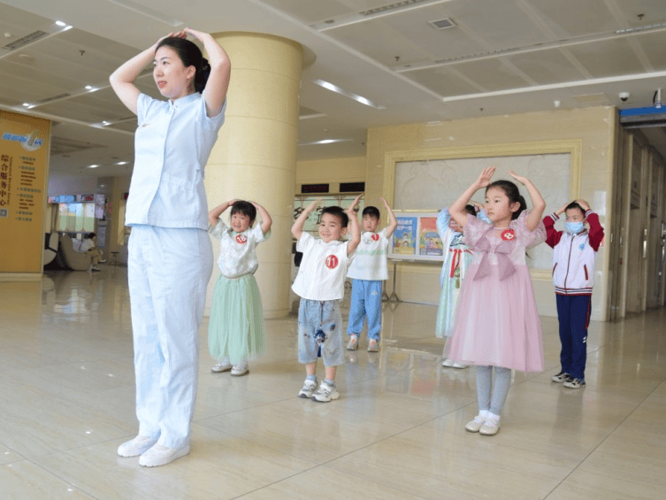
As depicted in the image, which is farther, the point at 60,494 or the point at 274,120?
the point at 274,120

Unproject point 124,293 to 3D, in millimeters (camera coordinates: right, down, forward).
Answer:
(-3750, 777, 10508)

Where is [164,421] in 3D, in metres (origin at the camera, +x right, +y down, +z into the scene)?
(-0.70, 0.71, 2.42)

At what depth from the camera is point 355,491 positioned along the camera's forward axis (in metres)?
2.24

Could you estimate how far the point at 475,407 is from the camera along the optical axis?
12.1 ft

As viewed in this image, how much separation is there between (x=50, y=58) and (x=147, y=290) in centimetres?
863

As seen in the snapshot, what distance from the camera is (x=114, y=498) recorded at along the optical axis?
2.05m

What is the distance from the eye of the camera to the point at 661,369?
18.0 feet

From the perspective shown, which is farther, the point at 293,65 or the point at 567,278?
the point at 293,65

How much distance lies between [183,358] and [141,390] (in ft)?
0.87

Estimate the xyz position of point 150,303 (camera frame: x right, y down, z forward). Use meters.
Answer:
(-0.76, 0.22, 2.43)

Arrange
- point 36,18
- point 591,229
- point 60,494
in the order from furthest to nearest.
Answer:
point 36,18 → point 591,229 → point 60,494

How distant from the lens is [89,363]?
431 centimetres

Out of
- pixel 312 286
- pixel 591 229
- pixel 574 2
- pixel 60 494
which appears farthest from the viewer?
pixel 574 2

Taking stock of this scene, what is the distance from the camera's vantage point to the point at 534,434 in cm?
319

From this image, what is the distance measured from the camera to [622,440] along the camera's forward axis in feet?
10.3

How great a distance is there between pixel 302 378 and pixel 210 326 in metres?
0.77

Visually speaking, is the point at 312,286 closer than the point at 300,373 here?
Yes

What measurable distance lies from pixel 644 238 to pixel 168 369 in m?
13.4

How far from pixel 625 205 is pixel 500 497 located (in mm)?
10591

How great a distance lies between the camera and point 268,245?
772 centimetres

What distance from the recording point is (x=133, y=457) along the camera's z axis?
8.08 ft

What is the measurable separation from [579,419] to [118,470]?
265 centimetres
